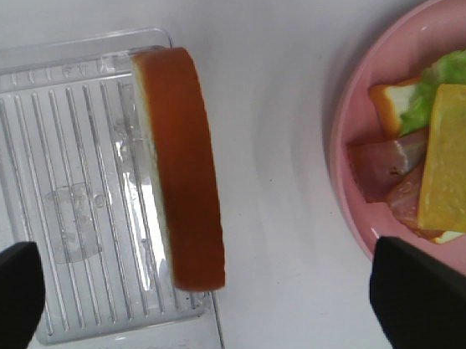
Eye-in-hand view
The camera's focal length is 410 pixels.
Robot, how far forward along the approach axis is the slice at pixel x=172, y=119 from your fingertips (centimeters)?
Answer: The slice at pixel x=172, y=119 is 3.5 centimeters ahead.
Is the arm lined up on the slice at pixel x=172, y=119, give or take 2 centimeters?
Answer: No
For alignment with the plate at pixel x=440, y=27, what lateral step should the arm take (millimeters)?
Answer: Roughly 153 millimeters right.
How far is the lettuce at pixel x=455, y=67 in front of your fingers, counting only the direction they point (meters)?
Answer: Estimated 0.152 meters.
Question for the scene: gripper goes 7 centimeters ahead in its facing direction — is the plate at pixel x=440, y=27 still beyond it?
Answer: Yes
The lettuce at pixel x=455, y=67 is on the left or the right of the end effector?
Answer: Confirmed: right.
